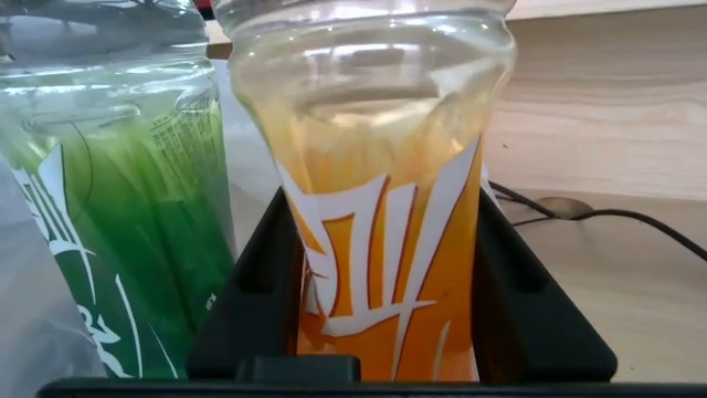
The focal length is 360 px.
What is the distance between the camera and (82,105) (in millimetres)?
92

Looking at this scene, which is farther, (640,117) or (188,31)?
(640,117)

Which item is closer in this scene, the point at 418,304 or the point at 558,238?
the point at 418,304

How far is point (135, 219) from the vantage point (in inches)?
4.36

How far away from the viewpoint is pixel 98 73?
93mm

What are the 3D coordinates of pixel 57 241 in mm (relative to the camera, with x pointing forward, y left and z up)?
(116, 94, -14)

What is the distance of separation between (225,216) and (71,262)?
5.1 cm

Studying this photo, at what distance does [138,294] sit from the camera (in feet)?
0.397

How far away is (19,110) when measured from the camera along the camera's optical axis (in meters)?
0.089

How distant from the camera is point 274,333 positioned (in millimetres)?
71

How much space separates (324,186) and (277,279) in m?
0.026

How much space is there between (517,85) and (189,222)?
33.1 cm

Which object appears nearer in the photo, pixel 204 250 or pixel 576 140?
pixel 204 250

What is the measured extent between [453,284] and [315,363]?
3.9cm

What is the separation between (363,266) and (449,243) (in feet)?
0.065

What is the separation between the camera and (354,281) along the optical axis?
83mm

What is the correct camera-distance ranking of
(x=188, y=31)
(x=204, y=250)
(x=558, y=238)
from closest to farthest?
(x=188, y=31)
(x=204, y=250)
(x=558, y=238)

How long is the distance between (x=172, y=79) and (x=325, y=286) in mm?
75

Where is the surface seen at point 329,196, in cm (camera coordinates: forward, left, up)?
(7.7, 0.4, 0.0)

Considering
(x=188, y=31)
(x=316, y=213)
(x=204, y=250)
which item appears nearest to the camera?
(x=316, y=213)

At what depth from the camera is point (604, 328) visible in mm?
211

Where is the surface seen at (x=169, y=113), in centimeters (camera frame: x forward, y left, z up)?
(10.6, 5.3, 2.5)

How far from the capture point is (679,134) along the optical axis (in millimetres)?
324
